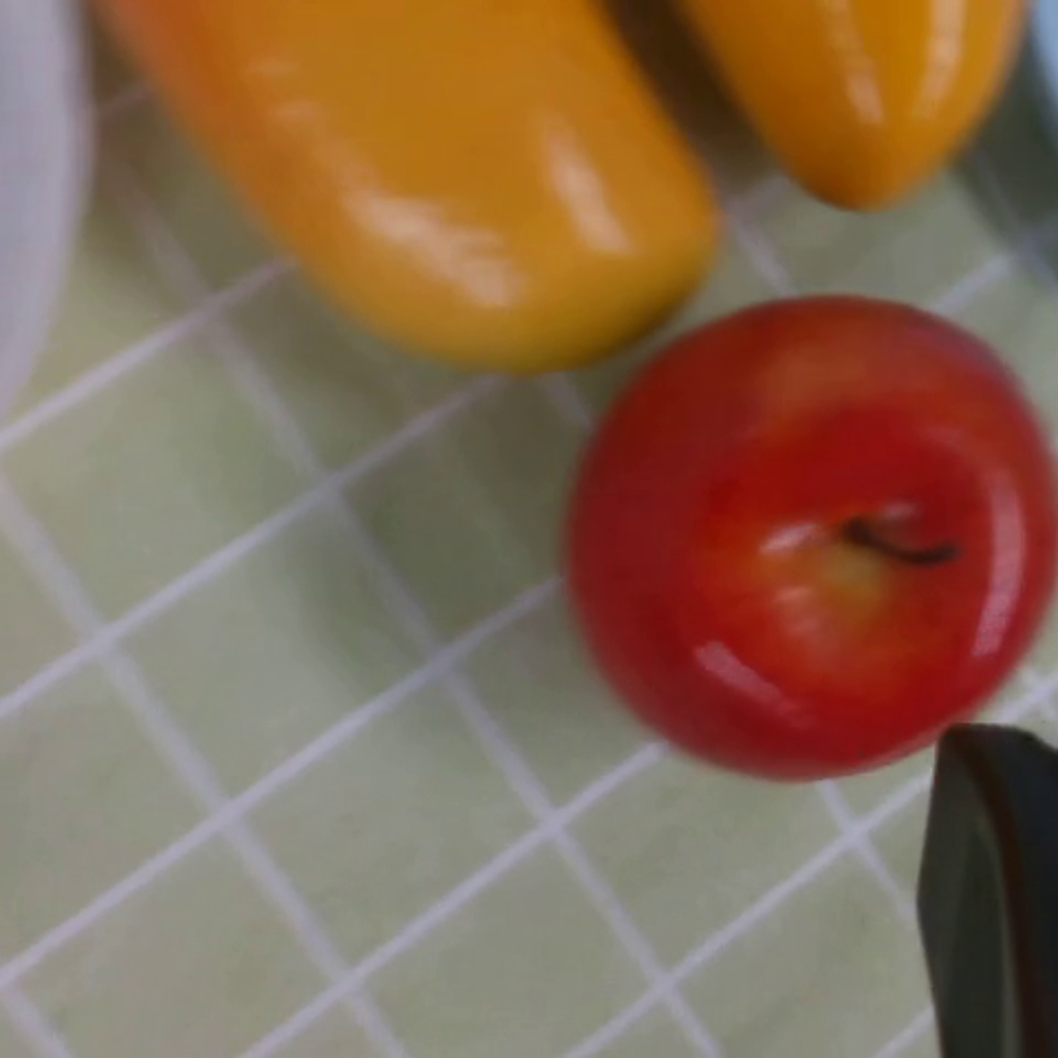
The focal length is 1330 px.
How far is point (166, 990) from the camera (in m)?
0.246
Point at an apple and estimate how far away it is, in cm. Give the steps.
Position in the image: (814, 538)
Edge pixels: (815, 298), (815, 776)
Span in the image = 776 − 298 = 478 px
True span ≈ 7.6 cm
Distance = focal length × true span ÷ span in the image = 1330 × 7.6 ÷ 478 = 21.1 cm
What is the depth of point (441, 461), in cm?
25.2
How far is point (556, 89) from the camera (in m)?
0.205
